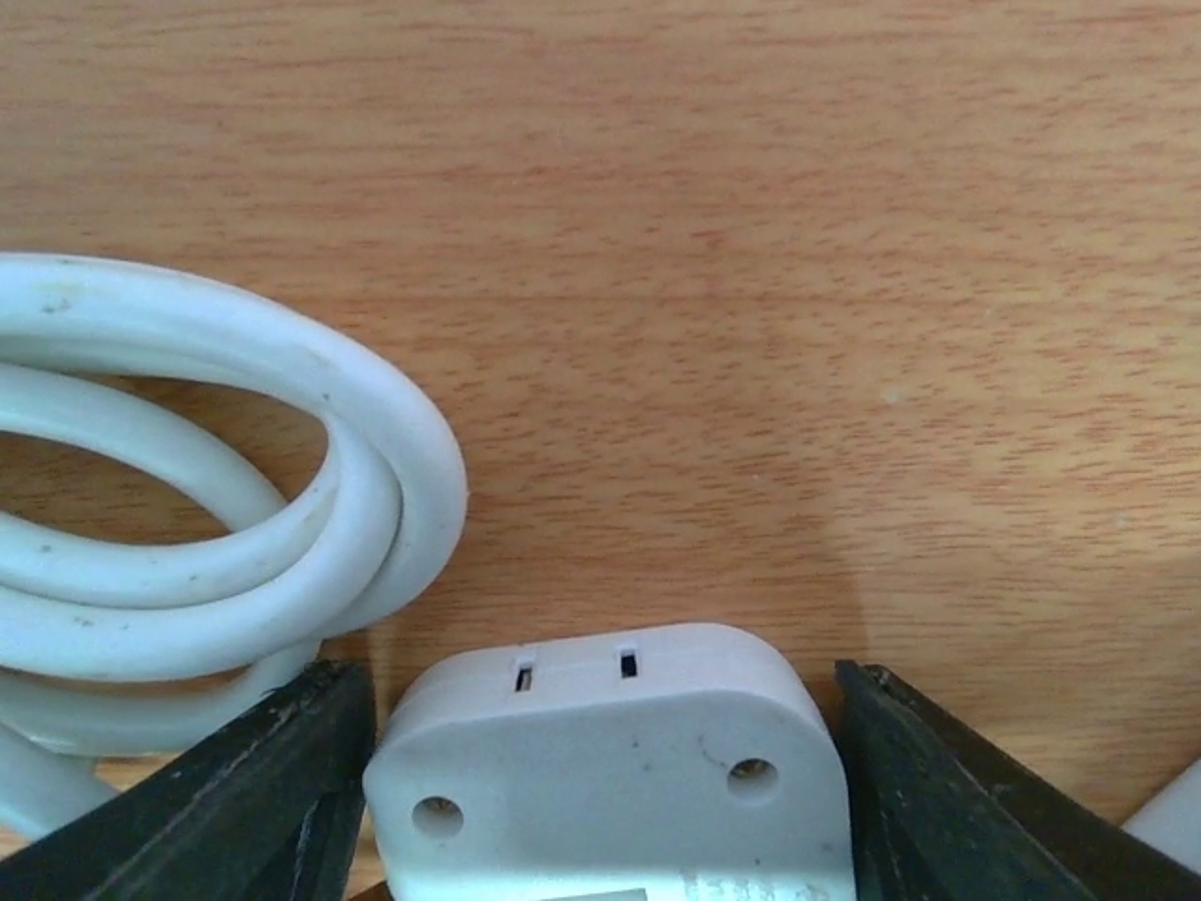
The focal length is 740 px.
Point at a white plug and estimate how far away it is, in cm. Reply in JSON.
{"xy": [657, 764], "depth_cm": 7.9}
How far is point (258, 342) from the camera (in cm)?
7.0
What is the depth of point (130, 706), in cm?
8.8
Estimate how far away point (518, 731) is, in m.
0.08
